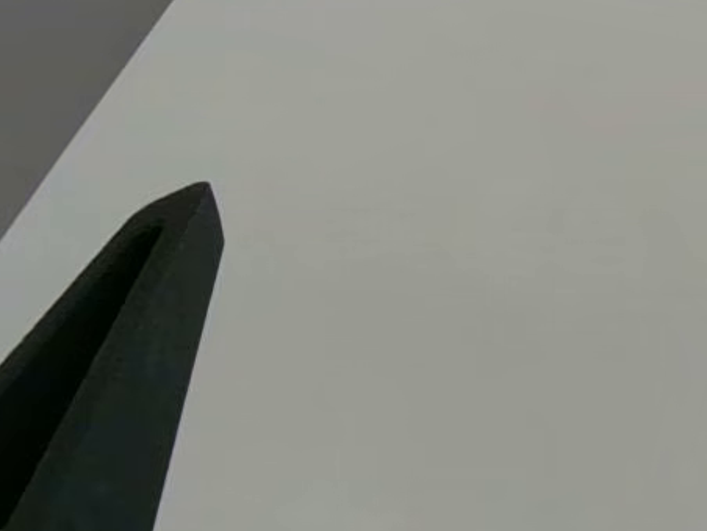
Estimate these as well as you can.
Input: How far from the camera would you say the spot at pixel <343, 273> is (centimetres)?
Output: 43.6 cm
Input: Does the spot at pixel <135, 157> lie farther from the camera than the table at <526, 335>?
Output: yes
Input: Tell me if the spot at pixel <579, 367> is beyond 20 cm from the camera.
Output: yes
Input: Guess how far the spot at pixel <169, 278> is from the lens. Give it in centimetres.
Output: 10.7 cm
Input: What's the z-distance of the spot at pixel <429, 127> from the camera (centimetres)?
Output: 51.4 cm
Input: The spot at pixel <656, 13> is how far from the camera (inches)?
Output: 23.7 in
